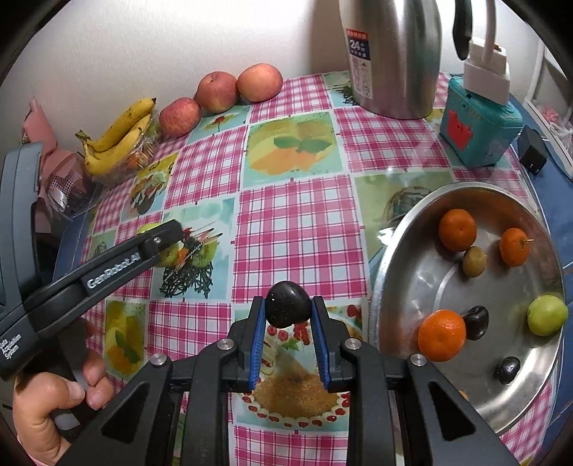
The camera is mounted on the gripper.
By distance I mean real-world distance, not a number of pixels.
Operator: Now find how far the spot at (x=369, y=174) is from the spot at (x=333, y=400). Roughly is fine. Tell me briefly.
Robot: roughly 22 cm
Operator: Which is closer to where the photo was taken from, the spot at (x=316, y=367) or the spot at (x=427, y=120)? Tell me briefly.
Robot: Going with the spot at (x=316, y=367).
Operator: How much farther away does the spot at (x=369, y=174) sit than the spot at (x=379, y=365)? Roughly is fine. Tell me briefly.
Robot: Around 15 cm deeper.
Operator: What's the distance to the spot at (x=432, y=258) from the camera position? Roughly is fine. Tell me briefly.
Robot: 16 cm or so.
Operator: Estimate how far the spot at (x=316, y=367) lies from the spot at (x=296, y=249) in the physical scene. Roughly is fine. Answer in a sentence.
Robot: They're about 11 cm apart.
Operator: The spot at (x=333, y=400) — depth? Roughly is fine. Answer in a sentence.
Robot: I'd say 15 cm.
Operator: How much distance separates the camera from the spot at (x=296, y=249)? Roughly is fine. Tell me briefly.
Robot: 20 cm or so.
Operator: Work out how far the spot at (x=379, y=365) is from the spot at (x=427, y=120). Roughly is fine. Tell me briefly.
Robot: About 30 cm.
